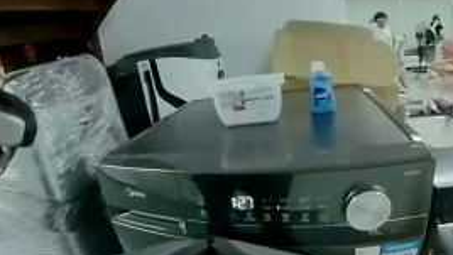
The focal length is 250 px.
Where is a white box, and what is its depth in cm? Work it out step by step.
Location: (249, 98)
Opposite edges: (214, 104), (281, 96)
Apparent span = sqrt((281 - 214)^2 + (104 - 96)^2) = 67 px
True span ≈ 14.7 cm
Depth = focal length * true span / apparent span = 250 * 14.7 / 67 = 54.9 cm
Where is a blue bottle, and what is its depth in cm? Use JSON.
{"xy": [320, 92], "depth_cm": 54.2}
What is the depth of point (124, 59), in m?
1.412
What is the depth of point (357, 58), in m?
1.024
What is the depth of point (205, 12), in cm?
175.2
